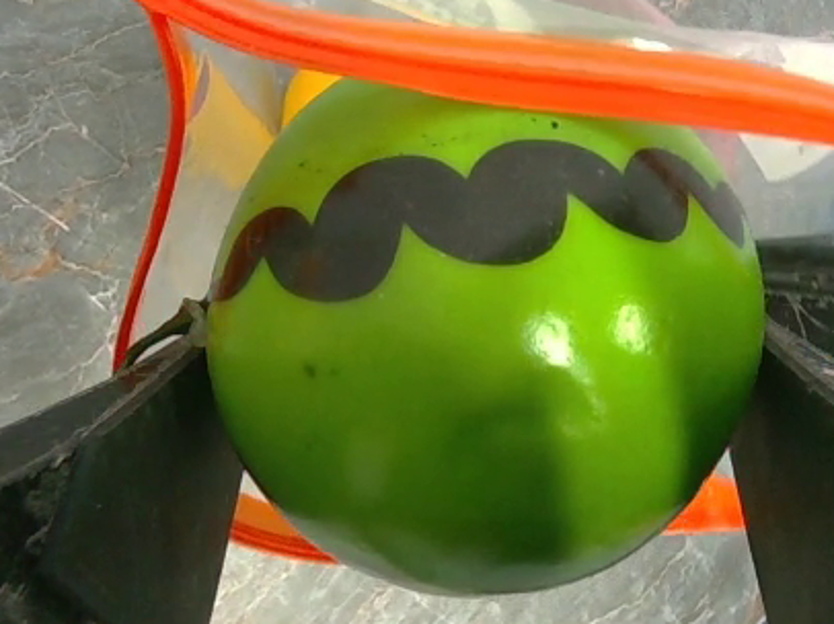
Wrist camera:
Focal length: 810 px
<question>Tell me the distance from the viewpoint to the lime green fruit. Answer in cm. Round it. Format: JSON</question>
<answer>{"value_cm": 9}</answer>
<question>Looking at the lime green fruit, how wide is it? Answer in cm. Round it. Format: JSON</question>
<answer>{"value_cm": 7}</answer>
